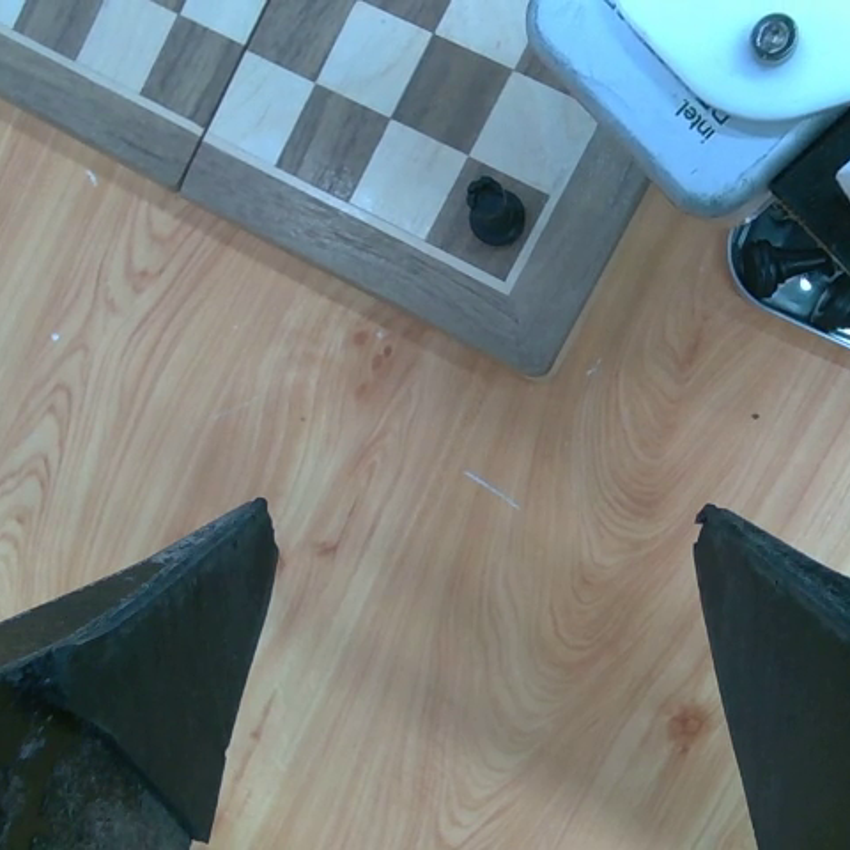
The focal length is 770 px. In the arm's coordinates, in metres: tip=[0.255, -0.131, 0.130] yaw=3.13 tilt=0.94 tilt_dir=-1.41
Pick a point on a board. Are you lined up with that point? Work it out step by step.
Board: at (324, 114)
Where the gripper would land, going straight down: (562, 491)
Error right in the picture ≈ -0.077 m
Error up in the picture ≈ 0.125 m
Picture right, in the arm's axes = (cos(yaw), sin(yaw)) = (cos(3.13), sin(3.13)) = (-1.000, 0.012)
Picture up, in the arm's axes = (-sin(yaw), cos(yaw)) = (-0.012, -1.000)
Move = error right × picture right + error up × picture up = -0.077 × (-1.000, 0.012) + 0.125 × (-0.012, -1.000) = (0.075, -0.126) m
Goal = tip + move = (0.255, -0.131) + (0.075, -0.126) = (0.330, -0.257) m
Distance to move = √(0.075² + (-0.126)²) = 0.147 m
Lined up (within 0.02 m)? 0.147 ≥ 0.02, so no
